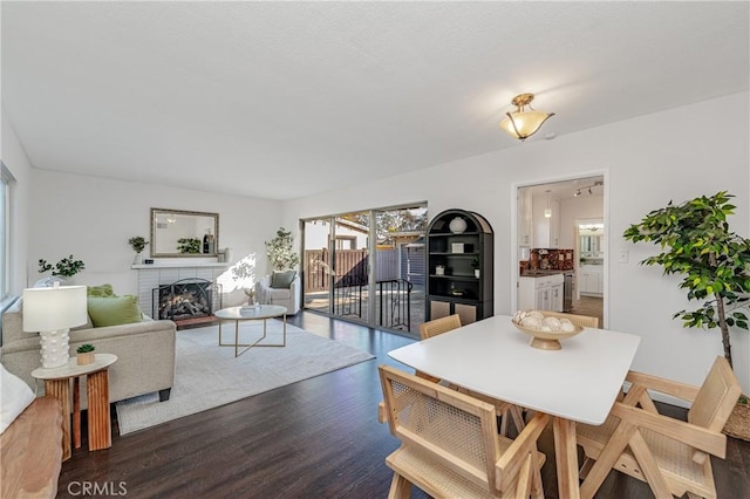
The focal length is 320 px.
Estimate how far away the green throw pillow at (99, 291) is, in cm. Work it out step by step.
Edges: (87, 293), (113, 289)
True size ≈ 29.5 cm
Size in pixels = √((113 - 87)² + (293 - 289)²) = 26 px
Depth = focal length · true size / size in pixels = 320 · 29.5 / 26 = 363.1 cm
